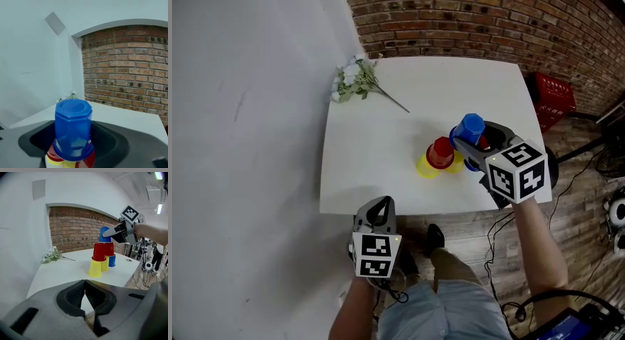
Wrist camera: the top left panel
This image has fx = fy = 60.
- Estimate the camera's range to the top blue cup at <73, 126>. Answer in a sentence.
- I'd estimate 6.3 cm.
- Checking: how far is the spot at <23, 123> from my camera right now? Answer in a sentence.
- That's 25.6 cm.
- How far from the camera would you say the spot at <12, 89> is? Tell me briefly.
- Somewhere near 29.5 cm.
- Which one's nearer, the spot at <69, 103> or the spot at <116, 55>? Answer in a sentence.
- It's the spot at <69, 103>.
